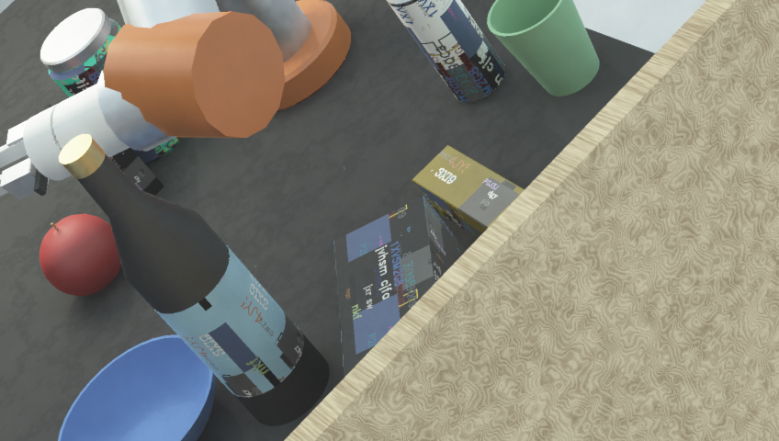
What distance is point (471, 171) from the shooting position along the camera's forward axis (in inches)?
64.87

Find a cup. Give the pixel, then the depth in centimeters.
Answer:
(547, 41), 167.1 centimeters

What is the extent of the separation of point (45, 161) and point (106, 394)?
0.228m

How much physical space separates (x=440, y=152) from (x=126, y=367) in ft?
1.102

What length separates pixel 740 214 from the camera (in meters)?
1.221

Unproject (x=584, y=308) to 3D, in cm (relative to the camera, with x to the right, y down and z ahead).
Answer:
(11.6, 5.2, 117.6)

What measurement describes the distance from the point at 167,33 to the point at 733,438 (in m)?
0.560

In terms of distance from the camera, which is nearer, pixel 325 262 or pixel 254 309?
pixel 254 309

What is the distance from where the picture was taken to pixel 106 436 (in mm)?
1720

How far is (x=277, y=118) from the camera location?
6.375 feet

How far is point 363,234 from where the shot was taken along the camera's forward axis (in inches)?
61.92

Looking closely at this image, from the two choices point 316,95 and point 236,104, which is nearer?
point 236,104

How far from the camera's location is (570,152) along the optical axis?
1.150 m

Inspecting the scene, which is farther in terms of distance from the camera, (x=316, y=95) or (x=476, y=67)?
(x=316, y=95)

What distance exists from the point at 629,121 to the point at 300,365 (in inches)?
20.87

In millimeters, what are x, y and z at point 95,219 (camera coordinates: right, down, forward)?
(-280, -1, 1881)

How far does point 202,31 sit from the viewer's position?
1524 mm

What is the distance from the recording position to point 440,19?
5.646 ft
